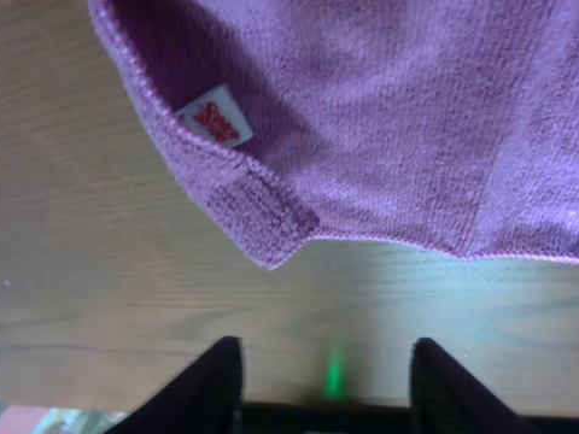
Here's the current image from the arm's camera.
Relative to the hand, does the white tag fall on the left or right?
left

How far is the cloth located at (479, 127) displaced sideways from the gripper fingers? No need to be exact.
right: 49 millimeters

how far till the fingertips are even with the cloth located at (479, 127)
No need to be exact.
49 millimeters

